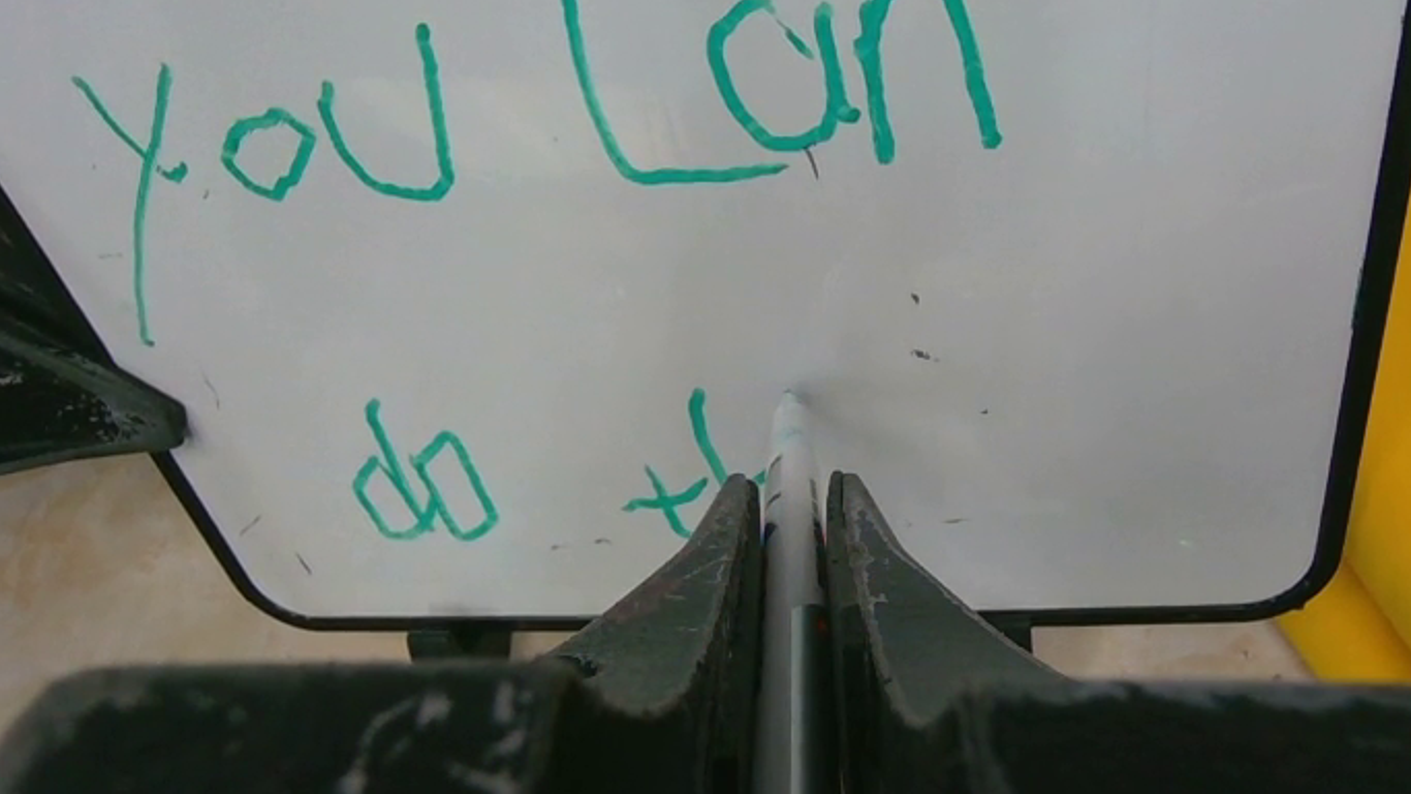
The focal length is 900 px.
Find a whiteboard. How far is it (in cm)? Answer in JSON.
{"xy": [635, 145], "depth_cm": 18.3}
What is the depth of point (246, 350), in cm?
22.4
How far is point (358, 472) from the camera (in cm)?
24.2
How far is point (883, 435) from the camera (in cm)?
21.2
